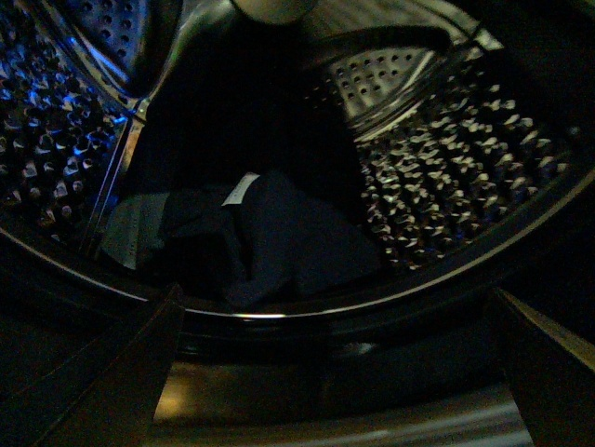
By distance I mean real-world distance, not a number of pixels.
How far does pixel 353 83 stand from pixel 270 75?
122mm

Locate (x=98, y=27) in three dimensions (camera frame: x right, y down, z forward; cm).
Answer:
(-22.8, -23.0, 42.1)

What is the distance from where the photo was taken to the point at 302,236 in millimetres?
339

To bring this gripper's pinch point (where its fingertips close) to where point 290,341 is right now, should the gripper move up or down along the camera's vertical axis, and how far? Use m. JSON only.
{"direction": "down", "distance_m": 0.066}

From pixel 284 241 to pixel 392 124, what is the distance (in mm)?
315

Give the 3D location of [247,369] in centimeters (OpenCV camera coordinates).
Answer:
(-3.5, 9.8, 26.0)

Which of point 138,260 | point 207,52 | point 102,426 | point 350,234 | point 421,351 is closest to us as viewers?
point 102,426

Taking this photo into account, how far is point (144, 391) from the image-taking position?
3.18 inches

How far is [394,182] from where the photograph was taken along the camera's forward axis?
48.3cm

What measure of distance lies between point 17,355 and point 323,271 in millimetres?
221

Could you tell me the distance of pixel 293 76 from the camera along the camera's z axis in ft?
1.70

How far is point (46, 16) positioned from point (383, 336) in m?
0.47

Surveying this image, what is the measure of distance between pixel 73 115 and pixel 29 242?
25.8cm

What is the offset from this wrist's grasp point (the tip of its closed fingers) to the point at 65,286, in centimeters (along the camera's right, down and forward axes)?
(-14.3, 1.5, 11.0)

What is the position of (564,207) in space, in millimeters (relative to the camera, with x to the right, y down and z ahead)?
(152, -12, 209)

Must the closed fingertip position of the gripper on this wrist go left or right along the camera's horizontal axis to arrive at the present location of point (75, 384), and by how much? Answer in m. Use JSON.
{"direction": "left", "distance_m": 0.049}

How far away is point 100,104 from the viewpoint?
44.6 centimetres

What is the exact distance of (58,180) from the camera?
365 millimetres

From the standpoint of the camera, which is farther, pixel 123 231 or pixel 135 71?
pixel 135 71

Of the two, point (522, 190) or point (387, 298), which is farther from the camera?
point (522, 190)

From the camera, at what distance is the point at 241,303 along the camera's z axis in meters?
0.28

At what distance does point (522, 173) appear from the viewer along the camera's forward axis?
36.8 cm

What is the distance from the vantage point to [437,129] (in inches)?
18.99

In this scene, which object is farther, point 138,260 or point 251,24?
point 251,24

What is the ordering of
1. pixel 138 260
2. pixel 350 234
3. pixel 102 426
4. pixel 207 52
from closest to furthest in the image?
pixel 102 426 < pixel 138 260 < pixel 350 234 < pixel 207 52

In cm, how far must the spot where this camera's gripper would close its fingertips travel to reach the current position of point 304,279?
21.2

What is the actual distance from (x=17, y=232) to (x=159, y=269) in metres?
0.13
